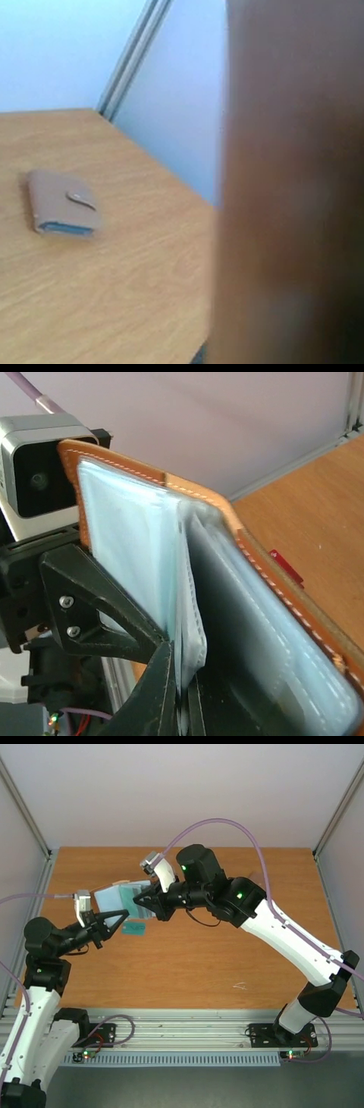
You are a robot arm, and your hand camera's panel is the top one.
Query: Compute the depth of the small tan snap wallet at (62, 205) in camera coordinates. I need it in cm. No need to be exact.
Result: 66
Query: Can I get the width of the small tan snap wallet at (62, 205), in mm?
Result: 81
